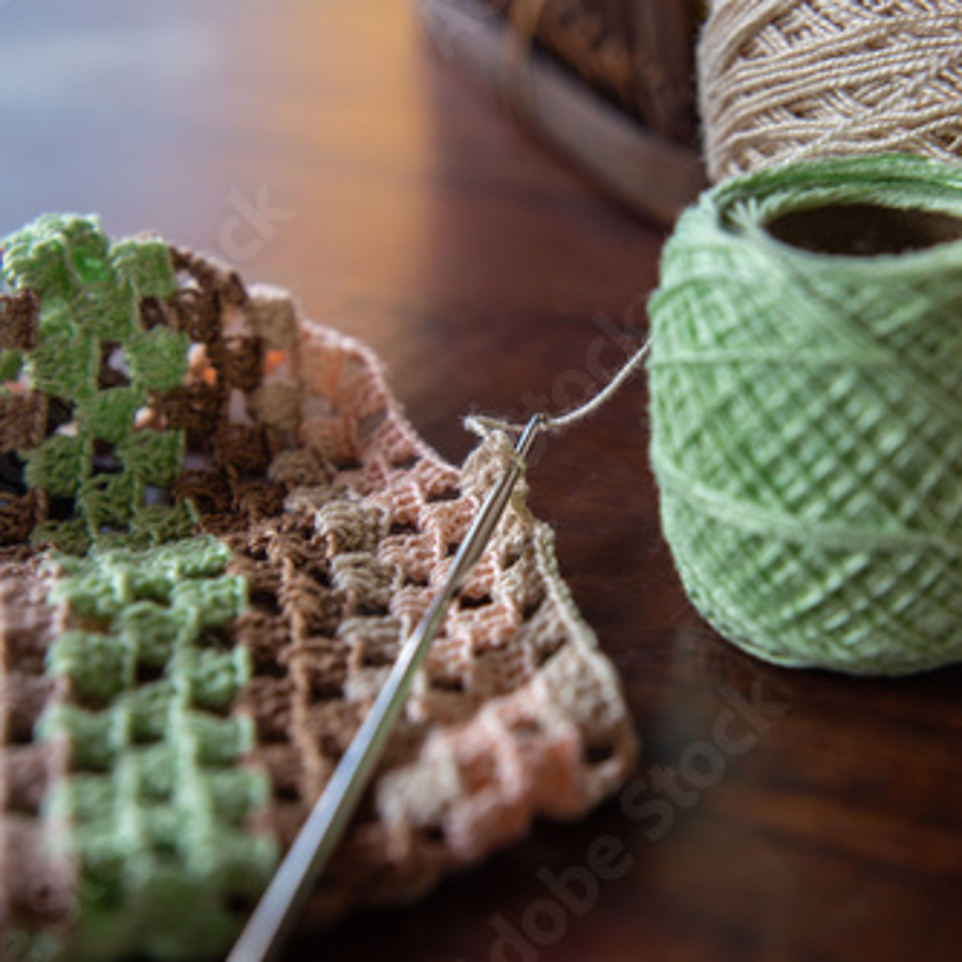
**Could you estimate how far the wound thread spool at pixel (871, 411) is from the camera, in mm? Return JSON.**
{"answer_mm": 238}

